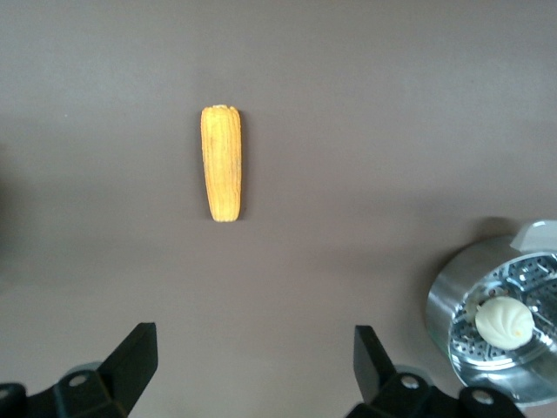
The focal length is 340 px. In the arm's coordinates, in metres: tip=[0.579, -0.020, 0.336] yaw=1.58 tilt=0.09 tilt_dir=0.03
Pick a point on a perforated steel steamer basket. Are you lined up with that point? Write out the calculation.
Perforated steel steamer basket: at (493, 260)
Spot straight below the gripper: (270, 203)
Error right in the image ~ 0.302 m
Error up in the image ~ -0.072 m
Image right, in the arm's axes = (cos(yaw), sin(yaw)) = (cos(1.58), sin(1.58)) = (-0.009, 1.000)
Image up, in the arm's axes = (-sin(yaw), cos(yaw)) = (-1.000, -0.009)
Move = error right * image right + error up * image up = 0.302 * (-0.009, 1.000) + (-0.072) * (-1.000, -0.009) = (0.069, 0.303) m
Goal = tip + move = (0.579, -0.020) + (0.069, 0.303) = (0.648, 0.283) m
Length of the move = sqrt(0.069**2 + 0.303**2) = 0.311 m
Lined up (within 0.02 m)? 0.311 >= 0.02, so no
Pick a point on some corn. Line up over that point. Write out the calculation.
Corn: at (221, 135)
Spot straight below the gripper: (270, 203)
Error right in the image ~ -0.060 m
Error up in the image ~ 0.098 m
Image right, in the arm's axes = (cos(yaw), sin(yaw)) = (cos(1.58), sin(1.58)) = (-0.009, 1.000)
Image up, in the arm's axes = (-sin(yaw), cos(yaw)) = (-1.000, -0.009)
Move = error right * image right + error up * image up = -0.060 * (-0.009, 1.000) + 0.098 * (-1.000, -0.009) = (-0.097, -0.061) m
Goal = tip + move = (0.579, -0.020) + (-0.097, -0.061) = (0.482, -0.081) m
Length of the move = sqrt((-0.097)**2 + (-0.061)**2) = 0.115 m
Lined up before the move (within 0.02 m)? 0.115 >= 0.02, so no
